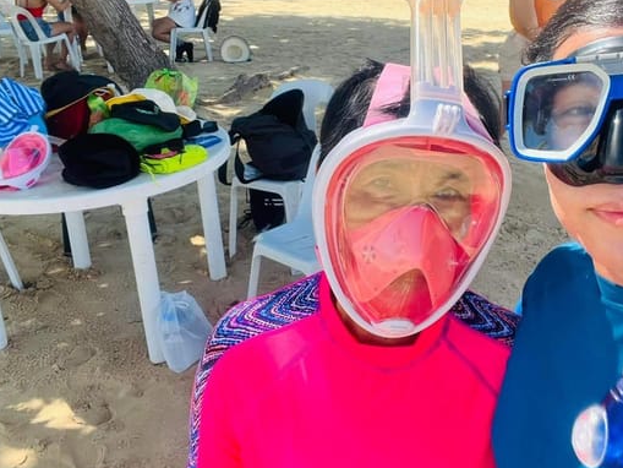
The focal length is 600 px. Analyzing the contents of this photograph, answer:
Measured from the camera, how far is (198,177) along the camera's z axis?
120 inches

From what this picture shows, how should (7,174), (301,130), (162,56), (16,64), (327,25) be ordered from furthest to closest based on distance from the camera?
1. (327,25)
2. (16,64)
3. (162,56)
4. (301,130)
5. (7,174)

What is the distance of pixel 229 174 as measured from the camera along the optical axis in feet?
15.4

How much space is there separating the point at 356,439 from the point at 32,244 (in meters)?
3.62

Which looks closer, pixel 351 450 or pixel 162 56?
pixel 351 450

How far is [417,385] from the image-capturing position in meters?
1.05

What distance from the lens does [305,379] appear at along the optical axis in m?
1.07

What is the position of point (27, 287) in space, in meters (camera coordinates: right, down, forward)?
(-1.63, 0.30, 3.63)

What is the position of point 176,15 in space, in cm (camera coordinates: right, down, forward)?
(-194, -317, 864)

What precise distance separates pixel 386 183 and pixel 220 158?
2.34 m

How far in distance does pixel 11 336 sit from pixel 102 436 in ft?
3.20

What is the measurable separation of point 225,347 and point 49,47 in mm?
8873

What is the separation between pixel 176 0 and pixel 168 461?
8502 mm

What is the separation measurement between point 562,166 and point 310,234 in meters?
2.37

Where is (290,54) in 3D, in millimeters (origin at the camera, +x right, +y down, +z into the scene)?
(-309, -2712, 8959)

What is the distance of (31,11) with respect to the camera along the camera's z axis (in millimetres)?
8654

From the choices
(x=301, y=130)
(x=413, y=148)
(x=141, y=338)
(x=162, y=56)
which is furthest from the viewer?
(x=162, y=56)

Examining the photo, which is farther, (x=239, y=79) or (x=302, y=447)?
(x=239, y=79)

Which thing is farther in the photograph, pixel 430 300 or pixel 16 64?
pixel 16 64

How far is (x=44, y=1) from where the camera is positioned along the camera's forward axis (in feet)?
28.8

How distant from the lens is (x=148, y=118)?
9.40 ft

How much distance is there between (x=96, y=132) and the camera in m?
2.78

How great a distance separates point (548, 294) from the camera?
1.02 meters
